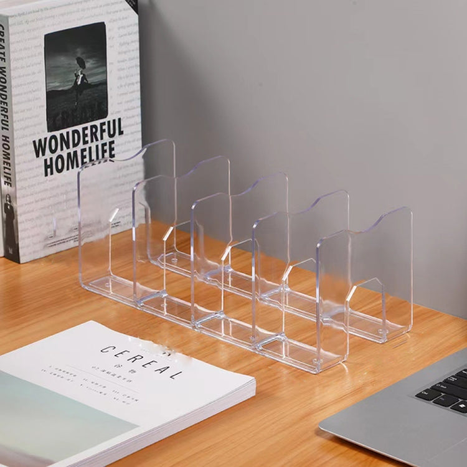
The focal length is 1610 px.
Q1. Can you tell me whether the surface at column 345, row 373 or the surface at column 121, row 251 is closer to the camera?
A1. surface at column 345, row 373

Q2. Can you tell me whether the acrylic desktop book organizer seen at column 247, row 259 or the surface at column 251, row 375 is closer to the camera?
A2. surface at column 251, row 375

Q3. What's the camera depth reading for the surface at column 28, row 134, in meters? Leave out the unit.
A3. 1.26

